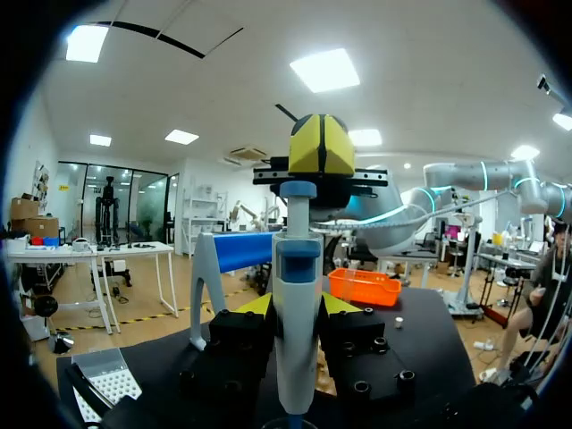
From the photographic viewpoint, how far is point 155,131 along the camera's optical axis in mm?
2595

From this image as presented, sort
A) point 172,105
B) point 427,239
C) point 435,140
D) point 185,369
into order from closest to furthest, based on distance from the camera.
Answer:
point 185,369 → point 172,105 → point 435,140 → point 427,239

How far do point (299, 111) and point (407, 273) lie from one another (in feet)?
11.087

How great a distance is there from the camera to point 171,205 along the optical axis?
5.022 m

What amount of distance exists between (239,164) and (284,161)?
16.999 ft

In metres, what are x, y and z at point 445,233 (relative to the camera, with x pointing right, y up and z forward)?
(4.052, -0.267, 3.961)

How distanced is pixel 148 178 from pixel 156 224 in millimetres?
1447

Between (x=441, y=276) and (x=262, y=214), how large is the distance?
162.14 inches

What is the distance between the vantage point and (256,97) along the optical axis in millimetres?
2084

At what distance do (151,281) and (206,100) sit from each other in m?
2.807

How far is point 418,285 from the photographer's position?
2678mm

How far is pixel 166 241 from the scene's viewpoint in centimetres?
494.9

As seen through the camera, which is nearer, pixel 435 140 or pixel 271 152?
pixel 435 140

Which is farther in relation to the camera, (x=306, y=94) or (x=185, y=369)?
(x=306, y=94)

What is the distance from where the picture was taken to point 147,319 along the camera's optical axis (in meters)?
1.297

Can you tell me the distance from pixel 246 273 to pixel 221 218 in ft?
8.045

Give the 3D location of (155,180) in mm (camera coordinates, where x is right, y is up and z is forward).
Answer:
(-4257, 1301, 4499)

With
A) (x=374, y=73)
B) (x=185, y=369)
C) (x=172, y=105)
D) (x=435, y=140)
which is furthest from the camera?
(x=435, y=140)

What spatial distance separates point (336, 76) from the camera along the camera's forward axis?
152.3cm

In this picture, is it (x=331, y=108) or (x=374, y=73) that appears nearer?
(x=374, y=73)

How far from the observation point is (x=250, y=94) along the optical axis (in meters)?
1.994

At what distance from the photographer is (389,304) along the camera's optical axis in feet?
1.983

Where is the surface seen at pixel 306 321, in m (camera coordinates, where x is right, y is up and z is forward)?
(0.006, -0.052, 0.092)
